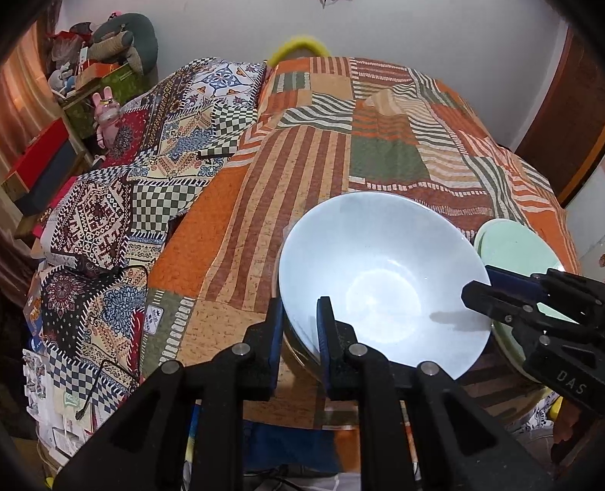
In this picture, how far from the camera is the point at (467, 280)?
141 millimetres.
what depth is the point at (401, 148) at
306 millimetres.
For the point at (302, 113) and the point at (312, 163), whose distance to the camera is larger?
The point at (302, 113).
